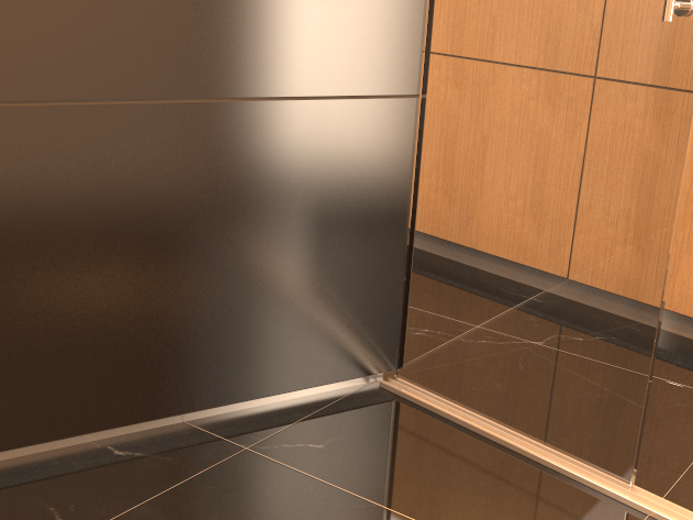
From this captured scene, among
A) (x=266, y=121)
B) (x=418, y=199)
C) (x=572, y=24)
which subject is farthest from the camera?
(x=418, y=199)

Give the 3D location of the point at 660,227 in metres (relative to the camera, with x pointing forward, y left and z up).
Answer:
(2.36, -0.77, 0.08)

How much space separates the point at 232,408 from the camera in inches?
114

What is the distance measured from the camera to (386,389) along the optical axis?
123 inches

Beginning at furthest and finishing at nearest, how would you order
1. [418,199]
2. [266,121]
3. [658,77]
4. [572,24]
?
1. [418,199]
2. [266,121]
3. [572,24]
4. [658,77]

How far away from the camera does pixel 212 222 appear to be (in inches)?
104

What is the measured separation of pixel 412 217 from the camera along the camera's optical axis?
2.97 meters

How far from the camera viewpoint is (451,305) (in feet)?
9.55

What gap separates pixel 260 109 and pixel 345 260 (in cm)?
54

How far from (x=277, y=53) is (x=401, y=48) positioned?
40 centimetres

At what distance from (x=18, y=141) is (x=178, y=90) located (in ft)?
1.36

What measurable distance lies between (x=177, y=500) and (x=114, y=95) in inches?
39.6

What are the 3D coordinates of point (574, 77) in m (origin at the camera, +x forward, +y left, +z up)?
(2.48, -0.58, 0.46)

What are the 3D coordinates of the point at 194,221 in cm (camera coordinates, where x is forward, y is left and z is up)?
(260, 40, 10)

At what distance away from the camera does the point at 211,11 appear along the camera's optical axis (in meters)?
2.47

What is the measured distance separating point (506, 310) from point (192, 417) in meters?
0.96

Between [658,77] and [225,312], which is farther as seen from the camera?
[225,312]

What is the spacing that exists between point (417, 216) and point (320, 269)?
0.35m

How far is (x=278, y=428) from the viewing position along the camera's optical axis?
9.25 ft

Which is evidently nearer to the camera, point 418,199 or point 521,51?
point 521,51

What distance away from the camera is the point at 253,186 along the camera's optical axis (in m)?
2.67

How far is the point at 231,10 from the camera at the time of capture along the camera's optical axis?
2495 millimetres
